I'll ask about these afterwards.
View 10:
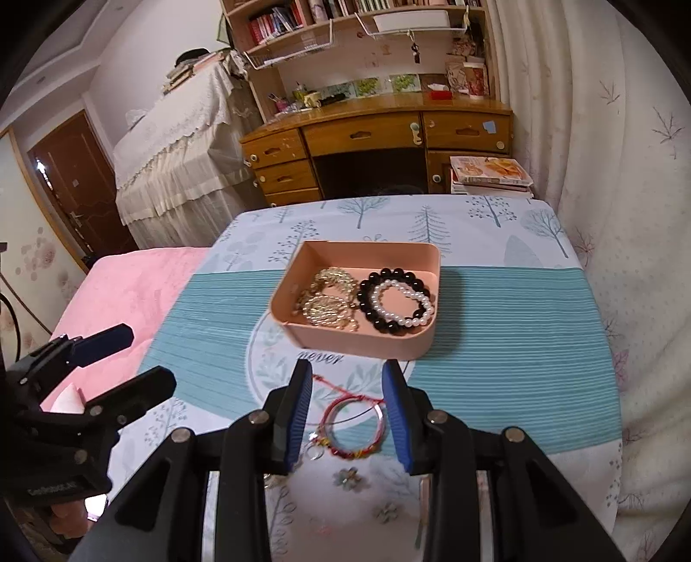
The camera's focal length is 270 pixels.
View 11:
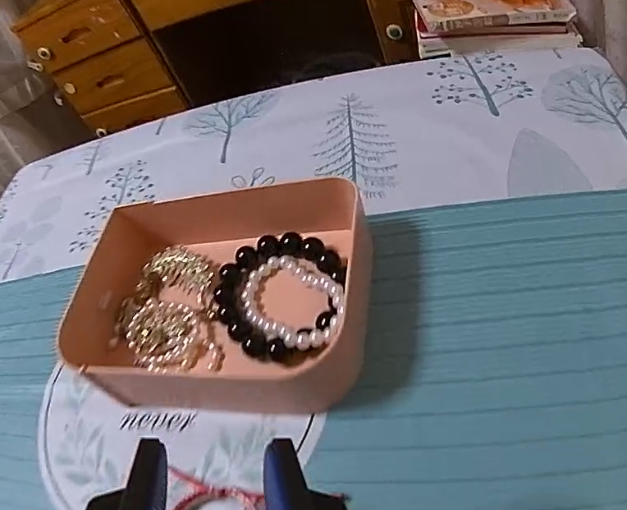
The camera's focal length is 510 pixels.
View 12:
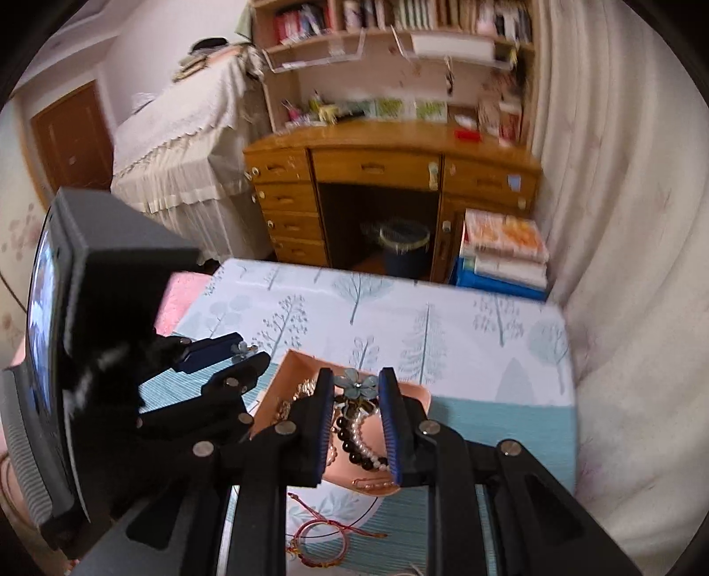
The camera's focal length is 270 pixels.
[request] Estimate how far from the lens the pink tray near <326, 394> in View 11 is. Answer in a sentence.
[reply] It's roughly 24.0 cm from the lens.
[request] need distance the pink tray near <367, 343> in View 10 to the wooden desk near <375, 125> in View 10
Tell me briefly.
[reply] Estimated: 93.6 cm.
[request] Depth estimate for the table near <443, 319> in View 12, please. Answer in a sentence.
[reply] I'd estimate 38.8 cm.
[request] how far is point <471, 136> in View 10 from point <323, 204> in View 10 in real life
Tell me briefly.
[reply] About 70.3 cm, straight-line.
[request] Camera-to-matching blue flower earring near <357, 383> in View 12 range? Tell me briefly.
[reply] Looks like 12.7 cm.
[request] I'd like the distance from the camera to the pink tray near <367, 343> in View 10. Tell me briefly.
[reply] About 24.6 cm.
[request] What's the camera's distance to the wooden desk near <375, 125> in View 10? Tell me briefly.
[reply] About 85.6 cm from the camera.
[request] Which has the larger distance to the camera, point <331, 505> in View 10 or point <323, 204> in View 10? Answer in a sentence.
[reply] That's point <323, 204> in View 10.
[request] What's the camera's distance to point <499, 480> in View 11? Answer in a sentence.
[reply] The depth is 20.3 cm.
